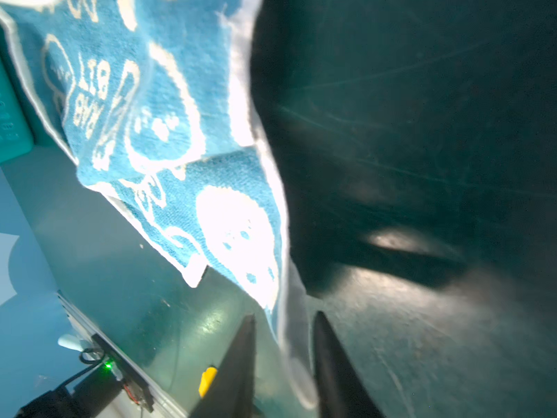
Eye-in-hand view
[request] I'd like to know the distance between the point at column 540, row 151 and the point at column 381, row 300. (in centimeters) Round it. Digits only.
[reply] 7
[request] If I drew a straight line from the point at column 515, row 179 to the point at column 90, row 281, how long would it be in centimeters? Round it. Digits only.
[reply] 50
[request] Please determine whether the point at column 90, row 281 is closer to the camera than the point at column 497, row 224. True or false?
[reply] false
